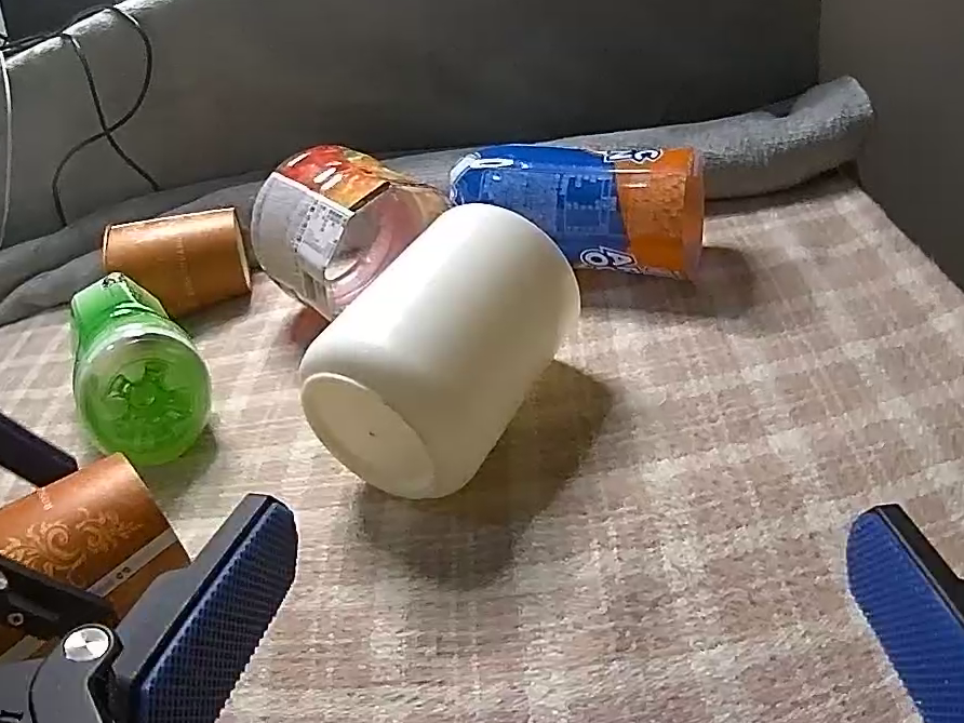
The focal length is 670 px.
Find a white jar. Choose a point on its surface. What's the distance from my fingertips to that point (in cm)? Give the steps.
Where the fingertips would meet: at (573, 501), depth: about 12.9 cm
White jar: at (414, 382), depth: about 19.6 cm
Forward = object depth - fingertip depth = 19.6 - 12.9 = 6.7 cm
Right of the fingertips: about -4.7 cm
Down from the fingertips: about -1.7 cm
Total distance = sqrt(forward^2 + right^2 + down^2) = sqrt(6.7^2 + (-4.7)^2 + (-1.7)^2) = 8.4 cm
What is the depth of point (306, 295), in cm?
29.0
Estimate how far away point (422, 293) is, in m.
0.219
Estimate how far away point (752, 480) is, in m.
0.218
